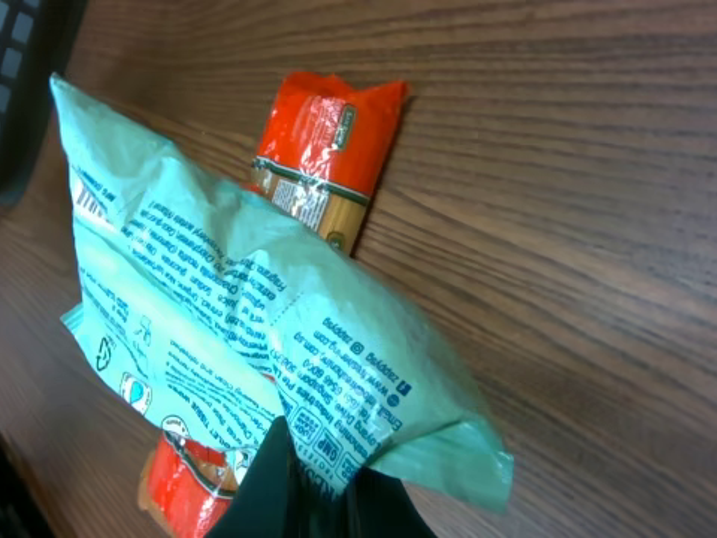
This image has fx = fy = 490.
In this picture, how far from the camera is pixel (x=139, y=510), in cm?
34.3
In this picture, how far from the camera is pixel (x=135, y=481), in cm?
35.1
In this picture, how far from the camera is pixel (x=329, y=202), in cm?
25.8
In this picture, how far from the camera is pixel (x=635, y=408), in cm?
19.8
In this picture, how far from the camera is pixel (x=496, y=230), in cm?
23.8
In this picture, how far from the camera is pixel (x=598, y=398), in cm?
20.6
